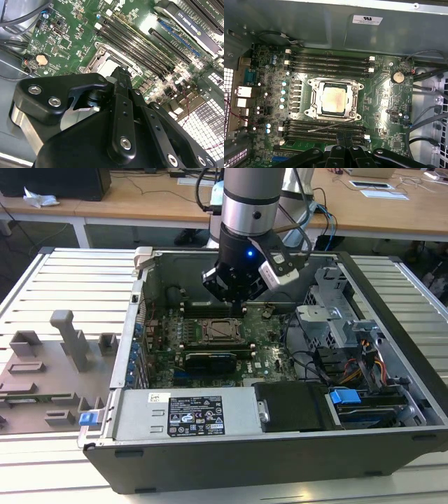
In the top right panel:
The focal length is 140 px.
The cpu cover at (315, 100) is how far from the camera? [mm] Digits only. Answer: 249
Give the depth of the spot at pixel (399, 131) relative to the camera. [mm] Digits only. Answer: 252
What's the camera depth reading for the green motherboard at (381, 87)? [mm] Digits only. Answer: 255
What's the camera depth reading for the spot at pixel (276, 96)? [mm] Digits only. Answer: 254
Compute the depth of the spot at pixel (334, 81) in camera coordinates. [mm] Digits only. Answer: 253
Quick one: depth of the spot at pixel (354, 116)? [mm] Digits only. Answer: 248
